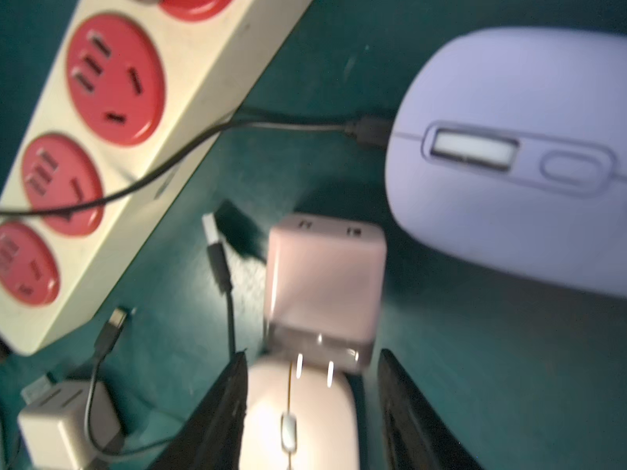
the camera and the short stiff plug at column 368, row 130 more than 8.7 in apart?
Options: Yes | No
No
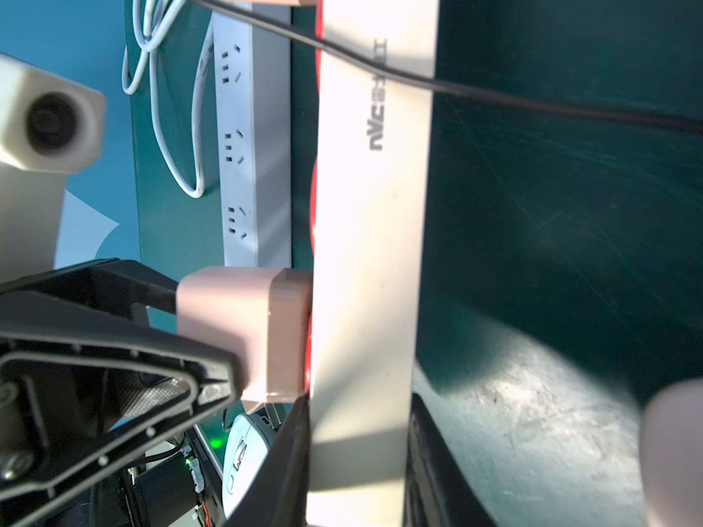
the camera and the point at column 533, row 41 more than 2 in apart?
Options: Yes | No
Yes
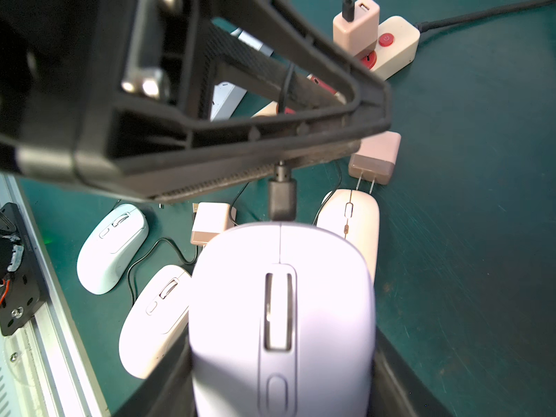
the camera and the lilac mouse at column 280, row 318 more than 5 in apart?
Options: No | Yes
No
